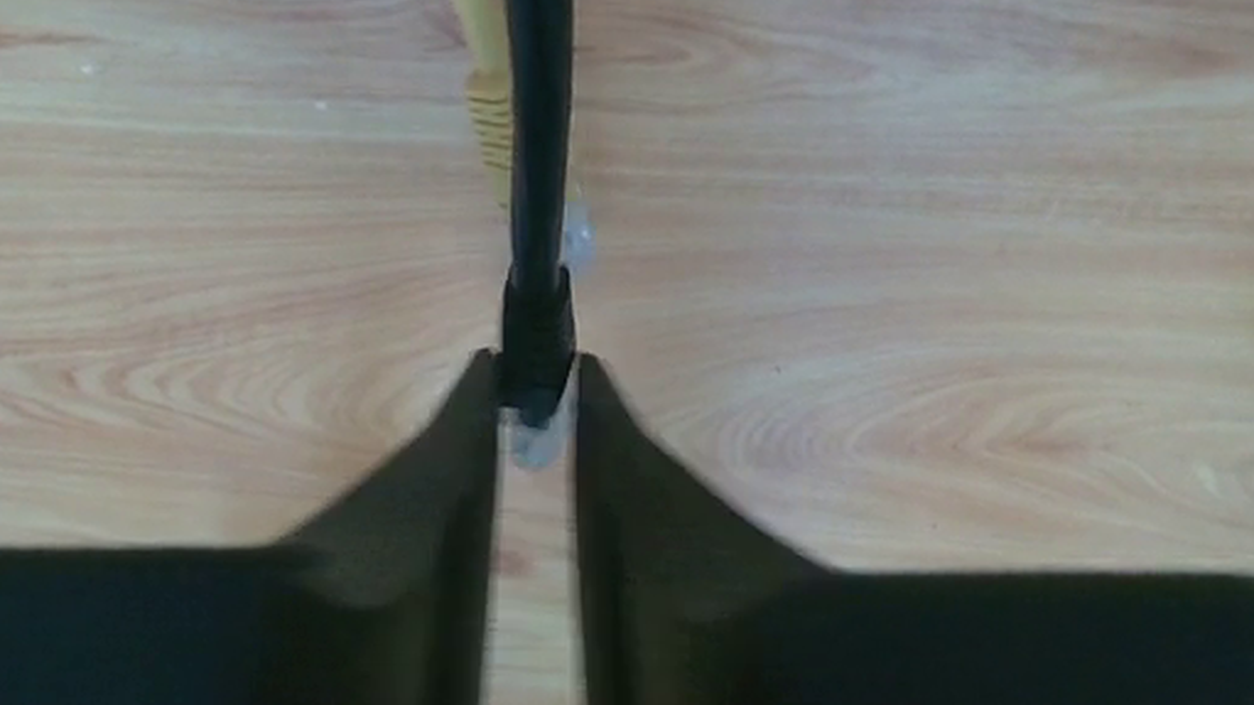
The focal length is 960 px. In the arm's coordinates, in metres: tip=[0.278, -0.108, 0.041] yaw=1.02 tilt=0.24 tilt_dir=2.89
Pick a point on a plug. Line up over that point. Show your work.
Plug: at (536, 327)
Spot straight below the gripper: (536, 379)
Gap right in the image ≈ 0.000 m
Gap up in the image ≈ 0.019 m
Image right, in the arm's axes = (cos(yaw), sin(yaw)) = (cos(1.02), sin(1.02)) = (0.523, 0.852)
Image up, in the arm's axes = (-sin(yaw), cos(yaw)) = (-0.852, 0.523)
Move = gap right · image right + gap up · image up = 0.000 · (0.523, 0.852) + 0.019 · (-0.852, 0.523) = (-0.016, 0.010) m
Target = tip + move = (0.278, -0.108) + (-0.016, 0.010) = (0.262, -0.098) m
Length of the move = √((-0.016)² + 0.010²) = 0.019 m
Lined up already (within 0.02 m)? 0.019 < 0.02, so yes
